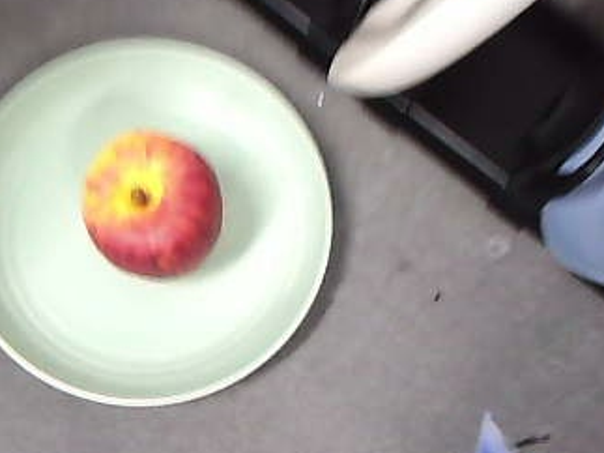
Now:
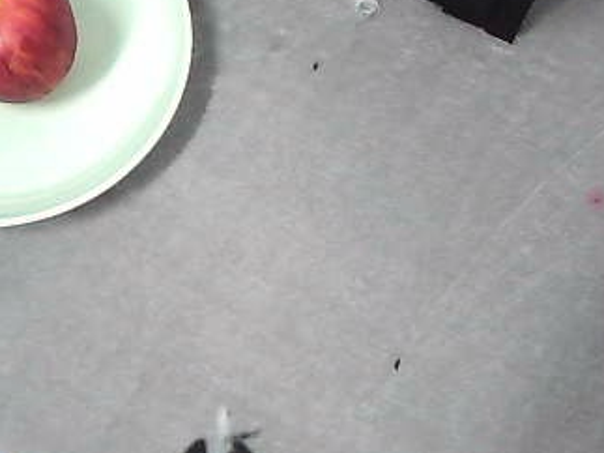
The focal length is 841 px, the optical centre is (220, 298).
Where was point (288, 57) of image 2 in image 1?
[414, 281]
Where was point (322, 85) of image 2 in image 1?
[440, 317]
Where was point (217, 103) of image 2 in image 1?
[336, 312]
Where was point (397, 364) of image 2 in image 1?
out of view
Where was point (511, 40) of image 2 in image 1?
out of view
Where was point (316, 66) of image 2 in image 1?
[438, 297]
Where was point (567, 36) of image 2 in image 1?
out of view
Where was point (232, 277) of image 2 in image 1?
out of view
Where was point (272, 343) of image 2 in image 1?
out of view
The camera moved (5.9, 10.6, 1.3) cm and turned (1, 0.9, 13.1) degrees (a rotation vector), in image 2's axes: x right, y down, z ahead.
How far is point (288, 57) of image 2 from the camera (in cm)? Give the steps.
Match in image 1: (414, 281)
Lens distortion: small
With the camera's turn undone = (414, 281) rotated by (-1, -0.9, -13.1) degrees = (393, 254)
Shift in y = 254 - 57 = 197 px
Pixels from centre = 254 - 298 = -44 px
Depth = (focal length * move down - pixels from centre * move ahead) / shift = (841 * 10.6 - (-44) * 1.3) / 197 = (8914.6 - (-57.2)) / 197 = 8971.8 / 197 = 45.5 cm
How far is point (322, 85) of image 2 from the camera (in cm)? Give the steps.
Match in image 1: (440, 317)
Lens distortion: small
With the camera's turn undone = (440, 317) rotated by (-1, -0.9, -13.1) degrees = (426, 283)
Shift in y = 283 - 85 = 198 px
Pixels from centre = 283 - 298 = -15 px
Depth = (focal length * move down - pixels from centre * move ahead) / shift = (841 * 10.6 - (-15) * 1.3) / 198 = (8914.6 - (-19.5)) / 198 = 8934.1 / 198 = 45.1 cm
